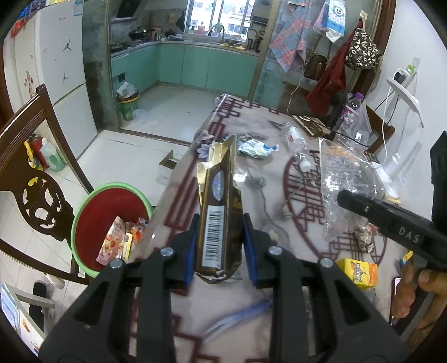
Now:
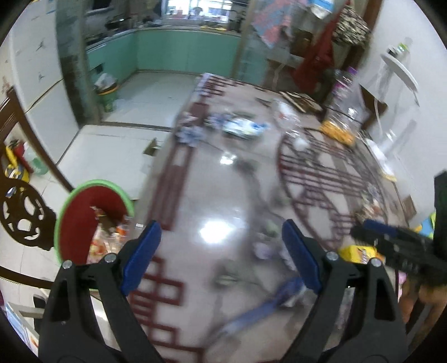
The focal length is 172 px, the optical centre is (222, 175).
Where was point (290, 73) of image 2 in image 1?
[304, 96]
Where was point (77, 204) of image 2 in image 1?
[96, 202]
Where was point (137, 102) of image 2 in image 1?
[156, 114]
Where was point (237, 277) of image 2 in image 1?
[238, 276]
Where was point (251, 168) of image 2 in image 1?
[259, 185]
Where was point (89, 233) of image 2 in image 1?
[104, 230]
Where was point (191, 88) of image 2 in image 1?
[209, 105]
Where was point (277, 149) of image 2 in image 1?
[285, 169]
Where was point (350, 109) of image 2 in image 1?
[356, 133]
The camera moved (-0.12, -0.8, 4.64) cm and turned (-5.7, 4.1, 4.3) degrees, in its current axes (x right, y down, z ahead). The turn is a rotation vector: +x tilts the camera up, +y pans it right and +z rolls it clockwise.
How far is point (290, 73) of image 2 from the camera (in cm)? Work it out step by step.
Match in image 1: (304, 96)
Lens distortion: too large to triangulate
Depth by eye ≈ 93.6 cm
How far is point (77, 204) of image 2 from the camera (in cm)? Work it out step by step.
Match in image 1: (96, 202)
Lens distortion: too large to triangulate
Depth by eye ≈ 31.3 cm
